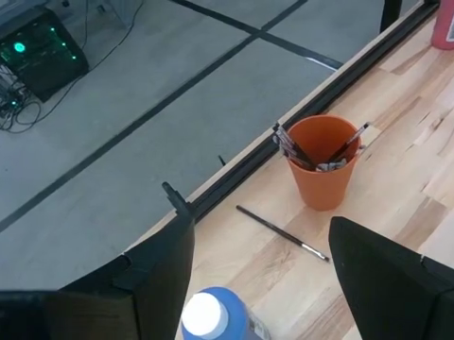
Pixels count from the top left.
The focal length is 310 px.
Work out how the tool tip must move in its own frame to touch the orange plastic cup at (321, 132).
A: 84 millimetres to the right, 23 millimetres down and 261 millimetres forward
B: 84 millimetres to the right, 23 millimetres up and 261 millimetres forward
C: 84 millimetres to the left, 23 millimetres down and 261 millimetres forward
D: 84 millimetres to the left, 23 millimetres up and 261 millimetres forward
A
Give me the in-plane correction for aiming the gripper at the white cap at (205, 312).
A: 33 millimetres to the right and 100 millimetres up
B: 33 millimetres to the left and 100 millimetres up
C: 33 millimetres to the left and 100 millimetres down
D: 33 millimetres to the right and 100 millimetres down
C
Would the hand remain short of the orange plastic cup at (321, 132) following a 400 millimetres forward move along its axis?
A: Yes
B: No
B
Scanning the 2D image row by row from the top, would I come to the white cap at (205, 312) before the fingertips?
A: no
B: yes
A
